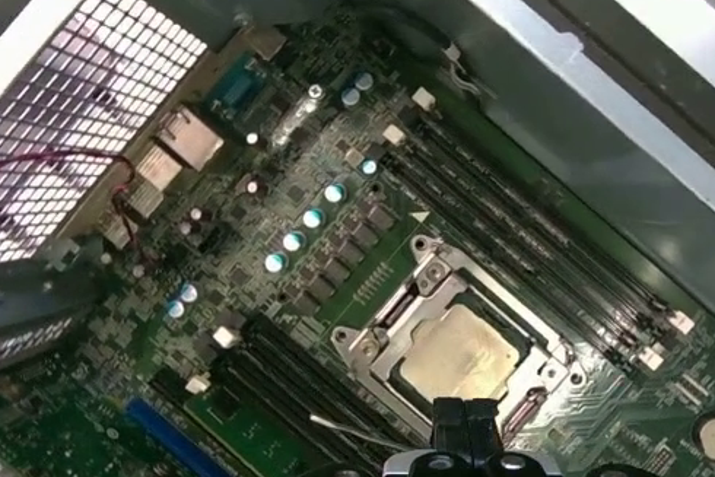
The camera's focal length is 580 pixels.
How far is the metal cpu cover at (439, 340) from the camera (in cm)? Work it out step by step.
Actual size ≈ 8.3 cm
Edges: (390, 298), (530, 418)
Size in pixels = √((530 - 390)² + (418 - 298)²) = 184 px
Depth = focal length · actual size / size in pixels = 580 · 8.3 / 184 = 26.2 cm
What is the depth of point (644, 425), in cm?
26.5
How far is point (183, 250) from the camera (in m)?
0.27
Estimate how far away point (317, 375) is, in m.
0.26
